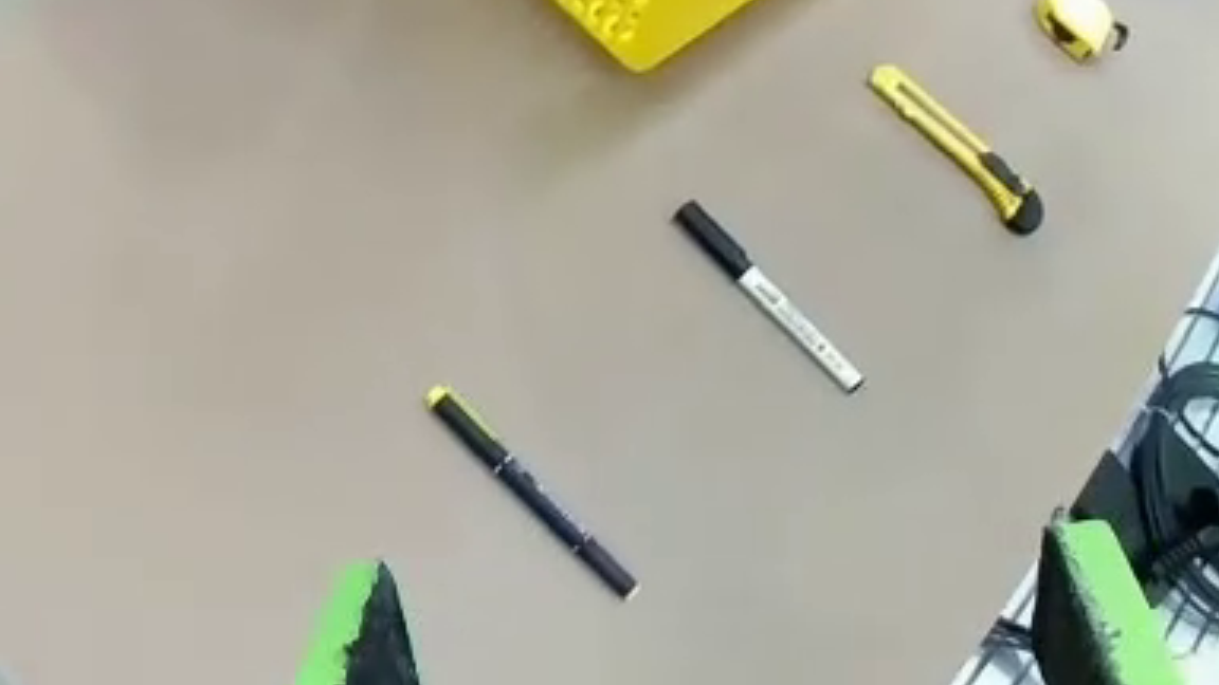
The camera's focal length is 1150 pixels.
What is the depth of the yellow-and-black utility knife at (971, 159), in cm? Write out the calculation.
True size ≈ 14.8 cm
Edge pixels: (879, 66), (1040, 228)
Apparent size = √((1040 - 879)² + (228 - 66)²) = 228 px
Distance = focal length × true size / apparent size = 1150 × 14.8 / 228 = 74.6 cm
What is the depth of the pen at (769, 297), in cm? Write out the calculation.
True size ≈ 13.8 cm
Edge pixels: (682, 206), (858, 389)
Apparent size = √((858 - 682)² + (389 - 206)²) = 254 px
Distance = focal length × true size / apparent size = 1150 × 13.8 / 254 = 62.5 cm
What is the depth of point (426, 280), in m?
0.563
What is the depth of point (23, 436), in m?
0.457
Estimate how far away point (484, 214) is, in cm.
59.0
